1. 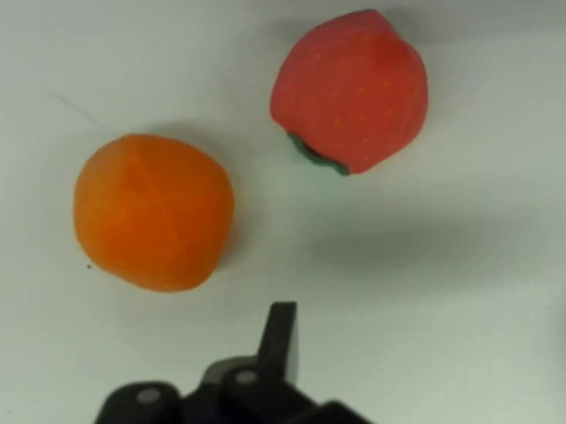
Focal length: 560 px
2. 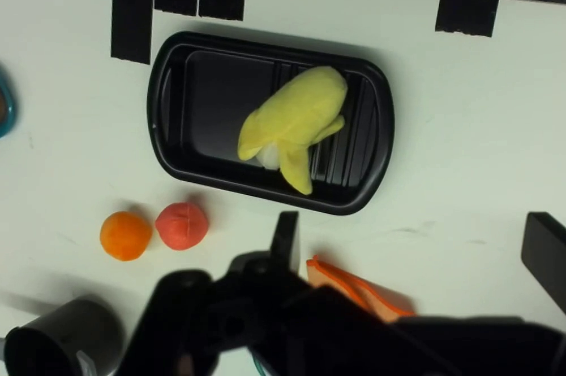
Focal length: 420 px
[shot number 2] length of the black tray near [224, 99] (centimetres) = 25.6
